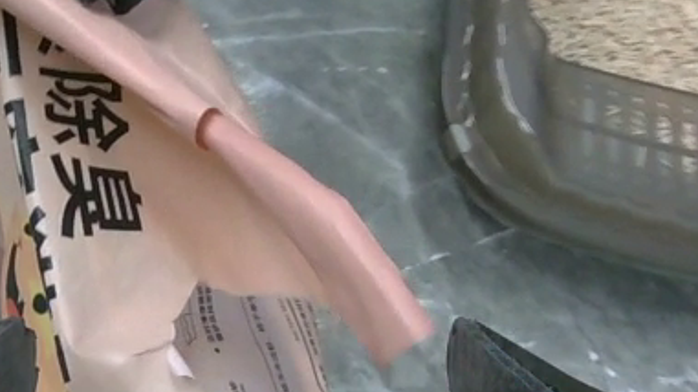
- distance from camera to the pouch at (x=123, y=292) (m): 0.172
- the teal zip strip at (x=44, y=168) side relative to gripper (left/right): no teal zip strip visible
